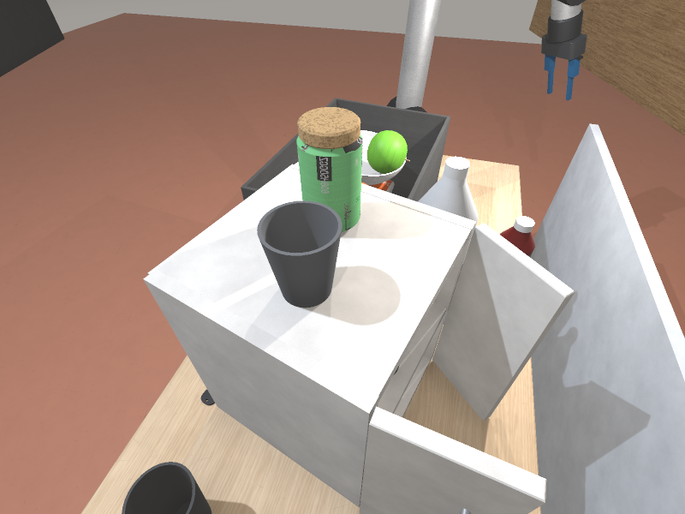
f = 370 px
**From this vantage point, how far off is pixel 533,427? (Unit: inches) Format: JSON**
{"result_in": 21.2}

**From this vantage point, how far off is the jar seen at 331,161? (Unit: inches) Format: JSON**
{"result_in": 13.1}

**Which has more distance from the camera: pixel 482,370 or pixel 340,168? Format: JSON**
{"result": "pixel 482,370"}

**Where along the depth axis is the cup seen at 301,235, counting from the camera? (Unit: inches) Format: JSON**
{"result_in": 13.2}

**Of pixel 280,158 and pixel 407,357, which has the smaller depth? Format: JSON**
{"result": "pixel 407,357"}

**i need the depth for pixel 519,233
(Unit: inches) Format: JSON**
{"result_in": 25.0}

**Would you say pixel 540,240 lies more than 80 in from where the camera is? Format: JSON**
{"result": false}

